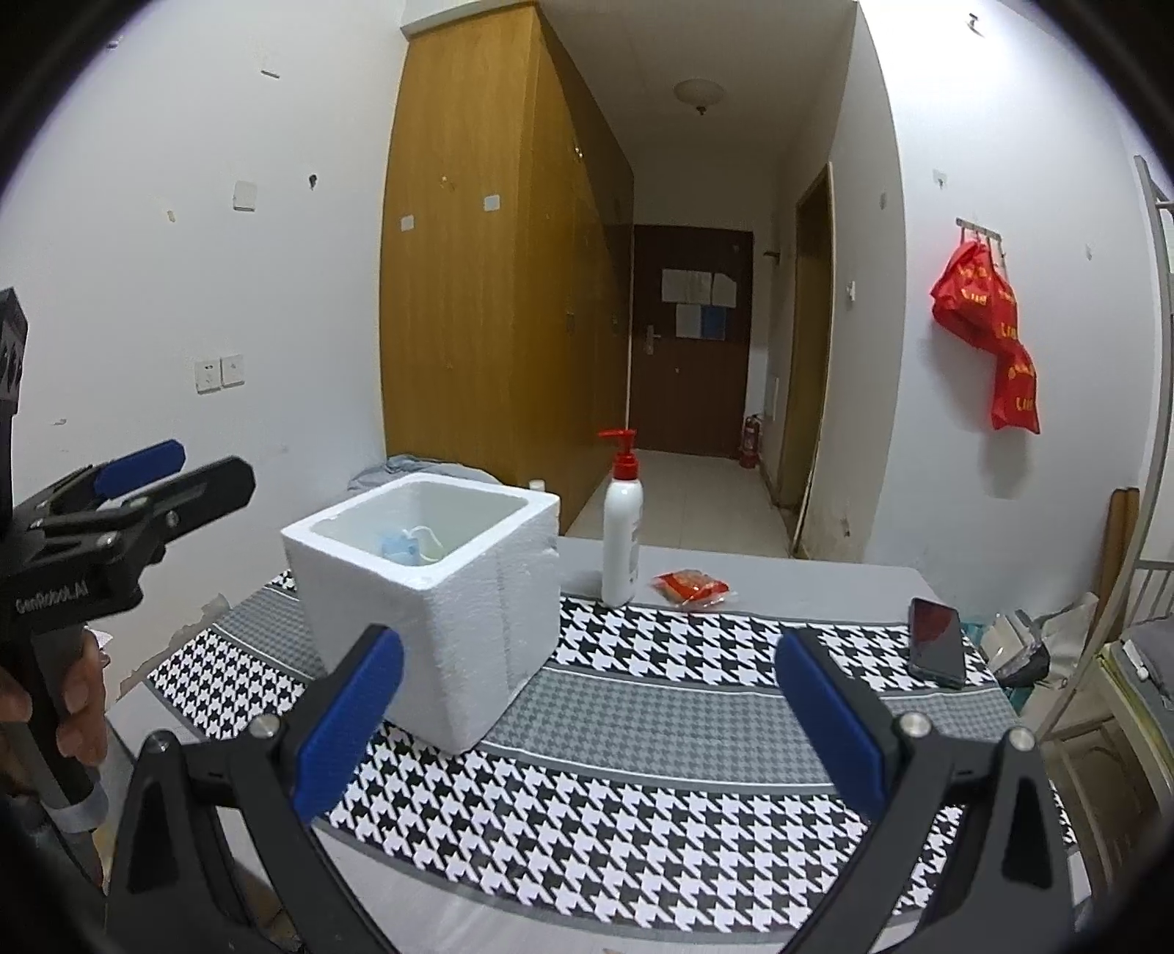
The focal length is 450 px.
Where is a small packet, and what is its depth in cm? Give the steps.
Location: (687, 588)
Endpoints: (659, 591), (729, 587)
Apparent size = sqrt((729 - 659)**2 + (591 - 587)**2) = 70 px
Real size ~ 8.4 cm
Distance from the camera = focal length * real size / apparent size = 450 * 8.4 / 70 = 54.0 cm
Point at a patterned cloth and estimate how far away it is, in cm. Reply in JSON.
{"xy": [703, 816], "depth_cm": 25.3}
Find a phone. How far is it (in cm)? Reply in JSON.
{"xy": [935, 627], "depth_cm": 41.1}
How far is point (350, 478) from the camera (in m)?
1.527
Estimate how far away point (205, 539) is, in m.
0.905
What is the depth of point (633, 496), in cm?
47.4
